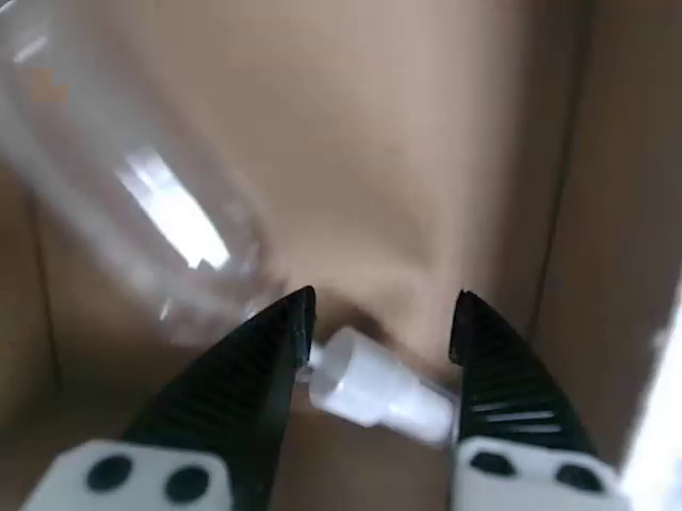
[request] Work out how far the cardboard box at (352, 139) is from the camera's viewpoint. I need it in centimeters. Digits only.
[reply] 14.0
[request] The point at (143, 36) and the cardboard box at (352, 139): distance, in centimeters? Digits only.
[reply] 6.6
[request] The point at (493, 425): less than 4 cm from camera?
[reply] No
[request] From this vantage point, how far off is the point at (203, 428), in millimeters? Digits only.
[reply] 86
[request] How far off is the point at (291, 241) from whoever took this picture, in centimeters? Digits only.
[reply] 15.2
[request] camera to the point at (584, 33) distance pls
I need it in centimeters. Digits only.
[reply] 13.4
